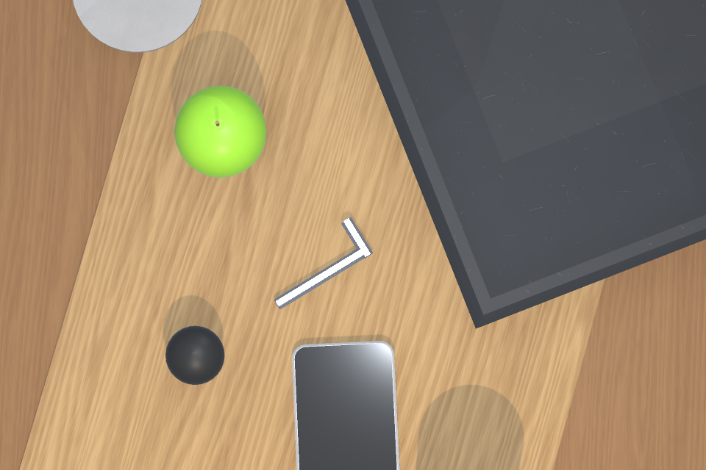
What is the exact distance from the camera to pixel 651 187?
5.786 feet

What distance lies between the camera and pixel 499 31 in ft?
5.835

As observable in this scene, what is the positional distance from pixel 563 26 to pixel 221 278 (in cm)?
31.5

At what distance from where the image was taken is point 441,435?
5.729ft

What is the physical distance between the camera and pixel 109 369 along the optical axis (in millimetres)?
1754

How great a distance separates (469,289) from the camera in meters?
1.672

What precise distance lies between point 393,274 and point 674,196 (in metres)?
0.215

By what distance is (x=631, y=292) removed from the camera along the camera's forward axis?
1760mm

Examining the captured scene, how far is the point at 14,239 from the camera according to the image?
1768 mm

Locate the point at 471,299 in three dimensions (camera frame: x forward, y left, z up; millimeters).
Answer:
(1688, -84, -46)

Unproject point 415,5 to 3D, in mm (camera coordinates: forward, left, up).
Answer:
(1781, -46, 171)

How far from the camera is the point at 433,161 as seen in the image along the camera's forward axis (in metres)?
1.649

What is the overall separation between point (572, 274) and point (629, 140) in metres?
0.170

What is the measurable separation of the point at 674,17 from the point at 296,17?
0.924 ft
